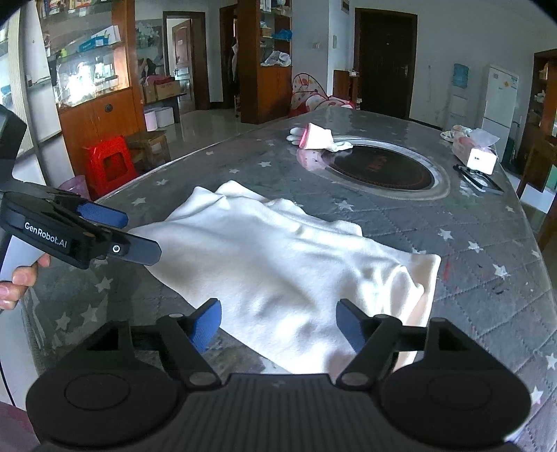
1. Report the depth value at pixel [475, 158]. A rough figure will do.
0.5 meters
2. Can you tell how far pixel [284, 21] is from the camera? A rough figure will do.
2.8 meters
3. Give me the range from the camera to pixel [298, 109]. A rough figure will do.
3.3 meters
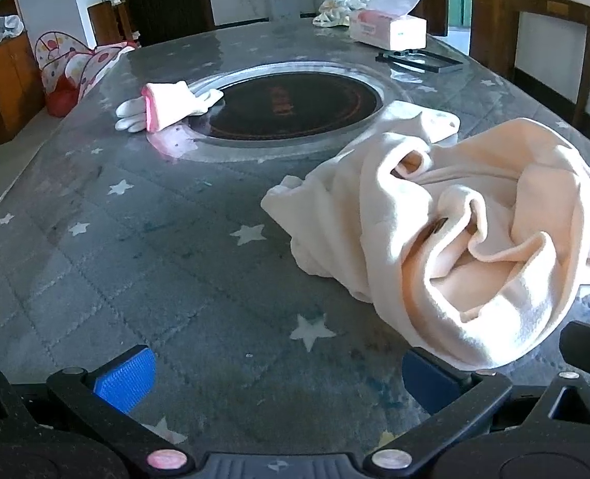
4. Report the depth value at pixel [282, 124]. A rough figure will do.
0.4 meters
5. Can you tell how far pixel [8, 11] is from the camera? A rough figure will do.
2.3 meters
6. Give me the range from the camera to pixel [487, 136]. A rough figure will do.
0.3 meters
